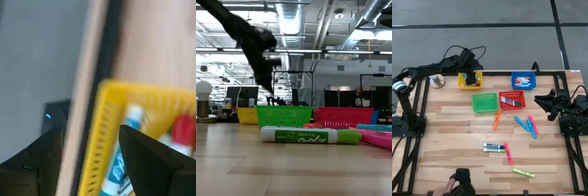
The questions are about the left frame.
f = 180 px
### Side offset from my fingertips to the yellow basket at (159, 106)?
2.7 inches to the right

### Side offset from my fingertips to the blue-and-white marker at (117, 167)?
1.2 inches to the right

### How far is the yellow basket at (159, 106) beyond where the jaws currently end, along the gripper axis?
2.5 inches

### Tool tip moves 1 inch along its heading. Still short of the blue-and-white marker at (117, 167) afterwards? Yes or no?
Yes

